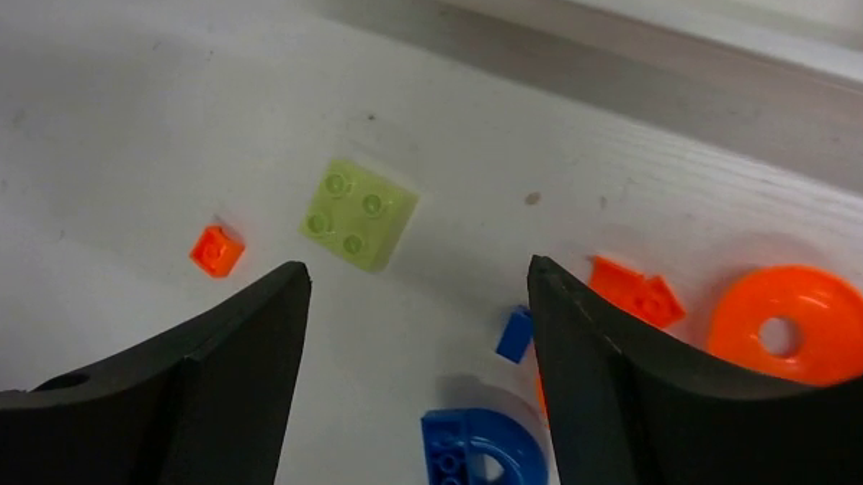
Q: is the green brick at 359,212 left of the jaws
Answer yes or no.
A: yes
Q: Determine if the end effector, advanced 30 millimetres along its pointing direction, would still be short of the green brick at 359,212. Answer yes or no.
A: yes
